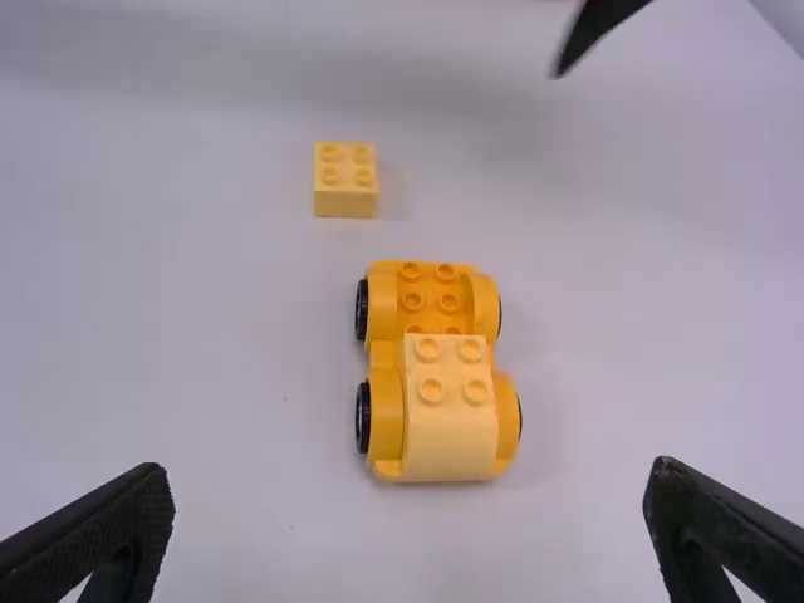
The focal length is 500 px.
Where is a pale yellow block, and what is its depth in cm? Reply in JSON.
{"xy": [450, 408], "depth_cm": 16.8}
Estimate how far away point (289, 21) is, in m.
0.341
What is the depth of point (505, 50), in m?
0.367
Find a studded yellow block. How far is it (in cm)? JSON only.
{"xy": [344, 166], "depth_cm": 24.8}
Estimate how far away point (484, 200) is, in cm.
28.0
